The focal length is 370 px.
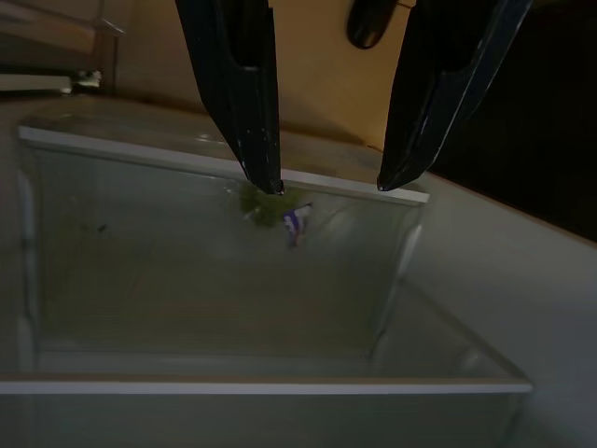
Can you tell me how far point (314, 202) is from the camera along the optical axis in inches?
19.46

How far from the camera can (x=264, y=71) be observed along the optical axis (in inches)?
2.77

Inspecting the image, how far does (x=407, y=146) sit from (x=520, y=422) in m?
0.340

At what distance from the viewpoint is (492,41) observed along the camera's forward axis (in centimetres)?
6.3

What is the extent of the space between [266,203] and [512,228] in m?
0.294

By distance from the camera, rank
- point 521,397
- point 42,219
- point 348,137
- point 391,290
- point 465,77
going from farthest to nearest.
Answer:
point 348,137
point 391,290
point 42,219
point 521,397
point 465,77

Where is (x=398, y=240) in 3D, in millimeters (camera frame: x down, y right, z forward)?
(13, 141, 511)

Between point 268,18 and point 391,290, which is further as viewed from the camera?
point 391,290

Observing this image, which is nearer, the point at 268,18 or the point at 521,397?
the point at 268,18

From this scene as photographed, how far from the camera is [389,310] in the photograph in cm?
53.0

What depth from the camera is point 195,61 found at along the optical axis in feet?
0.229

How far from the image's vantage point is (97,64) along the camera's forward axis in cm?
58.9

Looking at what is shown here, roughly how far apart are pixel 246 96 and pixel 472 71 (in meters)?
0.042

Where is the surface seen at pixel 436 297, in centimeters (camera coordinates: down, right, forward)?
(8.0, 16.8, 44.5)

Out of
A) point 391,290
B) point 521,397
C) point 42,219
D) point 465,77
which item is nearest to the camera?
point 465,77

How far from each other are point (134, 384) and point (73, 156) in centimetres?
27.3

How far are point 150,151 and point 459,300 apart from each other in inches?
14.53

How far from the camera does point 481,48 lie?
0.209 ft

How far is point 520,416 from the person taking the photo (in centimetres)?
31.6

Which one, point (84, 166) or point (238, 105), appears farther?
point (84, 166)

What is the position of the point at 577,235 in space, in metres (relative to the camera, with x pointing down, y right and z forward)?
(0.004, 0.227, 0.294)

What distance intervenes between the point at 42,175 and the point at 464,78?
0.438 m

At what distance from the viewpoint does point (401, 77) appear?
86mm
